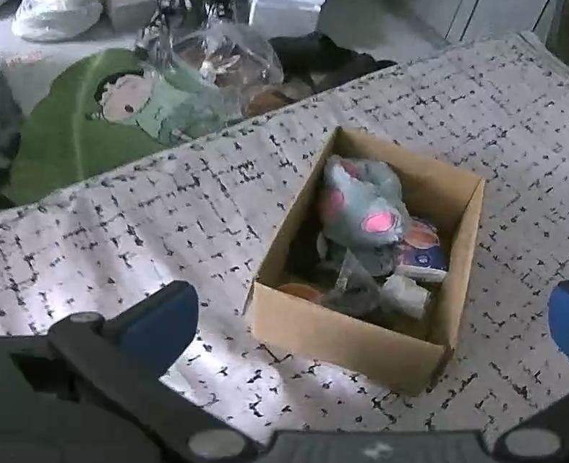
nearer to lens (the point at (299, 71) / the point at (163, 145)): the point at (163, 145)
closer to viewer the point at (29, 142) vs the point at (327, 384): the point at (327, 384)
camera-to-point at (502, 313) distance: 475mm
